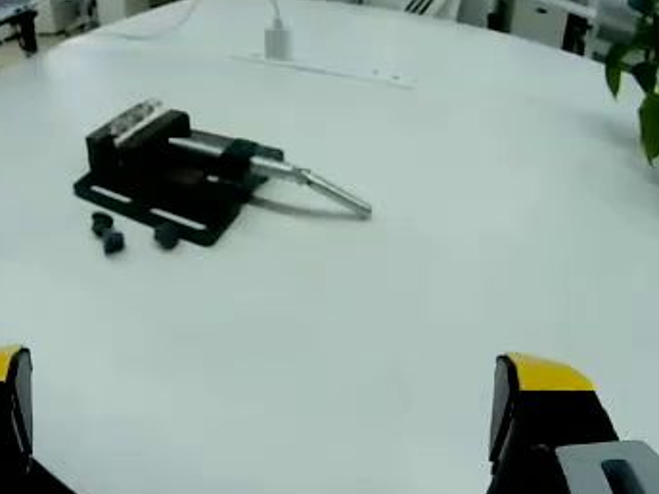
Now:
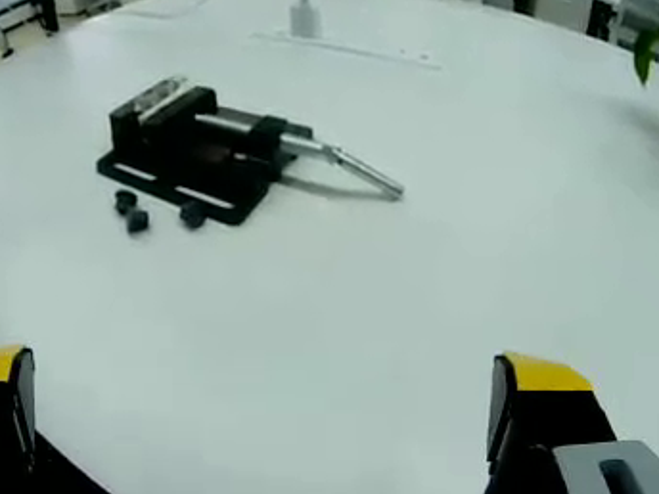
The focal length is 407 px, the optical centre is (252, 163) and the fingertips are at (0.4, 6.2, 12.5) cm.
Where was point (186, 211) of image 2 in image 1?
[160, 232]
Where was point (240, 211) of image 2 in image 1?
[213, 232]
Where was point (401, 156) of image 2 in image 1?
[373, 175]
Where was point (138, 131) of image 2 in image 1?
[114, 154]
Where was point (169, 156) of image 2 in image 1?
[144, 178]
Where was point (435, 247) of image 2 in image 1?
[407, 263]
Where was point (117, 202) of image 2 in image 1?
[94, 223]
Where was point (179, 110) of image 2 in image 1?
[153, 133]
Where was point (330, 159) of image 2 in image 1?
[300, 181]
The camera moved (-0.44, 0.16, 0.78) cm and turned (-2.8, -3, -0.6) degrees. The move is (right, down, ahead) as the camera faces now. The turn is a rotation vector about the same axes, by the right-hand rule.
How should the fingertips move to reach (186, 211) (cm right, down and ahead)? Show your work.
In image 1: (160, 232)
Lens distortion: small
With the camera's turn undone = (160, 232) rotated by (2.8, 3, 0.6) degrees = (182, 210)
Parallax in x = 182 - 186 = -4 px, too small to triangulate
Depth: about 27.8 cm
Right of the camera = (x - centre x) * depth / focal length = (186 - 252) * 27.8 / 407 = -4.5 cm
Down from the camera = (y - centre y) * depth / focal length = (211 - 163) * 27.8 / 407 = 3.3 cm
From the fingertips = (right, down, depth) - fingertips = (-4.5, 3.3, 27.8) - (0.4, 6.2, 12.5) = (-4.9, -2.9, 15.3) cm
Is that point where the fingertips would close? no
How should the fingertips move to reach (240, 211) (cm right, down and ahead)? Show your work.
In image 1: (213, 232)
Lens distortion: small
With the camera's turn undone = (213, 232) rotated by (2.8, 3, 0.6) degrees = (234, 211)
Parallax in x = 234 - 240 = -6 px, too small to triangulate
Depth: about 28.3 cm
Right of the camera = (x - centre x) * depth / focal length = (240 - 252) * 28.3 / 407 = -0.8 cm
Down from the camera = (y - centre y) * depth / focal length = (211 - 163) * 28.3 / 407 = 3.3 cm
From the fingertips = (right, down, depth) - fingertips = (-0.8, 3.3, 28.3) - (0.4, 6.2, 12.5) = (-1.2, -2.9, 15.8) cm
Is that point where the fingertips would close? no
